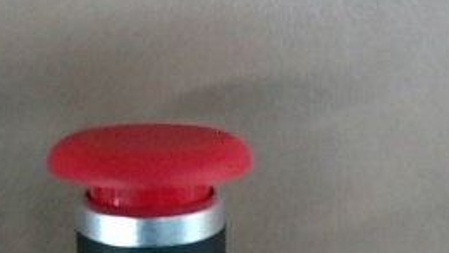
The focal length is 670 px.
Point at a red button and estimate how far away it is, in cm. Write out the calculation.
Pixel: (135, 167)
Opposite edges: (49, 170), (246, 170)
Span in pixels = 246 - 49 = 197 px
Real span: about 3.9 cm
Distance from the camera = focal length * real span / span in pixels = 670 * 3.9 / 197 = 13.3 cm
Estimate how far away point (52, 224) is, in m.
0.173
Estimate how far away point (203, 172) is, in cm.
12.7
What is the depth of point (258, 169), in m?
0.170
